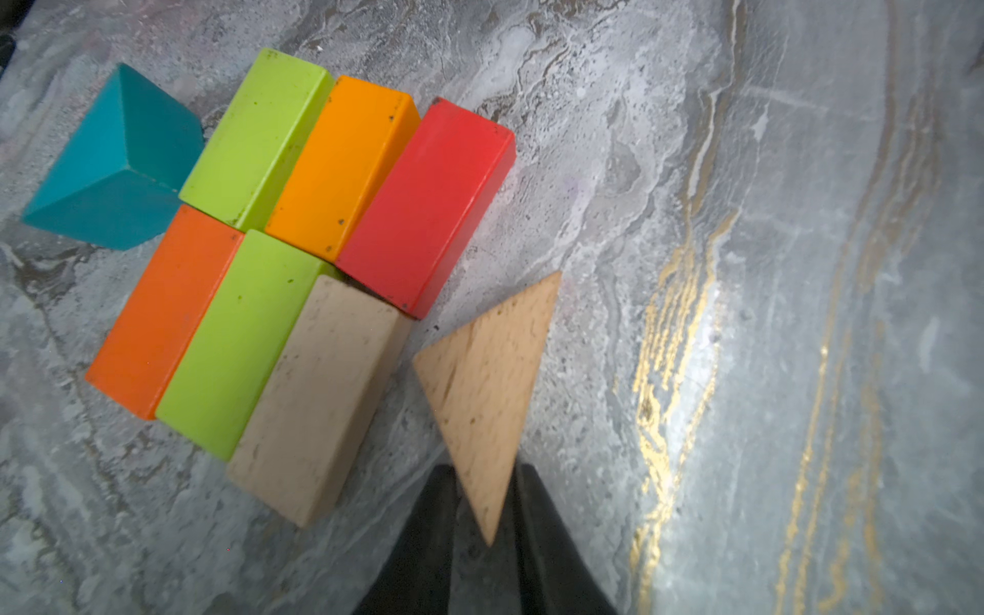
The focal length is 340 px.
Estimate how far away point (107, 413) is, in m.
0.12
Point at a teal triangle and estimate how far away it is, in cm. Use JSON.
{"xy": [114, 159], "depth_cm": 10.4}
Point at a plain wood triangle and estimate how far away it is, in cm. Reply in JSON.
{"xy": [486, 384], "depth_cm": 8.9}
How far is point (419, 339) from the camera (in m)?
0.11
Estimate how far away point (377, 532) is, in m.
0.10
